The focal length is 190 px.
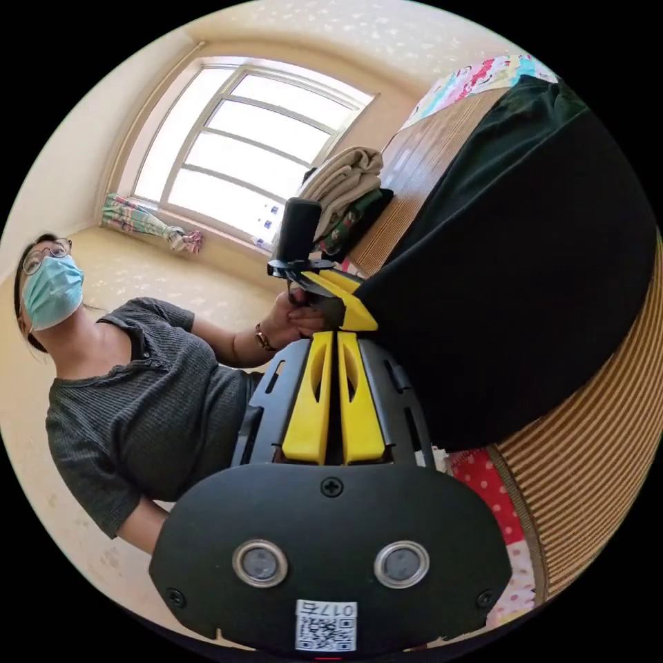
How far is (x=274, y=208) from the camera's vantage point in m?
1.819

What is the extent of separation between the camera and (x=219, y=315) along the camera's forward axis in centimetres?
149.5

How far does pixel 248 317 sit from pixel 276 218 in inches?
45.82

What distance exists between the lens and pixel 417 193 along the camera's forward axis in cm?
48.6

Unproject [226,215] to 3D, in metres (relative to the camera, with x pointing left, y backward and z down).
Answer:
(1.234, -1.776, -1.403)

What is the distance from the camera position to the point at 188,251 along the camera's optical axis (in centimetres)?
177.4

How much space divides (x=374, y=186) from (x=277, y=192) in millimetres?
1733

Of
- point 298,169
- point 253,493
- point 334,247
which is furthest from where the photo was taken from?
point 298,169

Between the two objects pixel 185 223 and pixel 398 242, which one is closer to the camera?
pixel 398 242

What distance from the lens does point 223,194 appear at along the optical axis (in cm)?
164.7

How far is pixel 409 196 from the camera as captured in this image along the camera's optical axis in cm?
52.4

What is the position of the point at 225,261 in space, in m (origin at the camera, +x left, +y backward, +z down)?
(1.247, -1.946, -0.875)

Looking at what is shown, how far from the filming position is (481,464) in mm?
172

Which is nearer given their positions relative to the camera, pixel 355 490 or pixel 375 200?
pixel 355 490

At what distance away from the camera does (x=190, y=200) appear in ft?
5.240

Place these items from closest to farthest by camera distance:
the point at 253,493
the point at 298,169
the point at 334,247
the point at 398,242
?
1. the point at 253,493
2. the point at 398,242
3. the point at 334,247
4. the point at 298,169

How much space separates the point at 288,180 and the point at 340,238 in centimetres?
168.9

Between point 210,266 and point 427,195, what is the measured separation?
2323 millimetres

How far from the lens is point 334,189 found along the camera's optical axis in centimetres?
58.9

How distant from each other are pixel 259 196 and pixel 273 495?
245.9 centimetres

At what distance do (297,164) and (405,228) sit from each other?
198.3 cm

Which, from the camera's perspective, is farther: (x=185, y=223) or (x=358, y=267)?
(x=185, y=223)

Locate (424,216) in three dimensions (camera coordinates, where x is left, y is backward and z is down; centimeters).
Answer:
(-23.7, -41.7, -31.4)
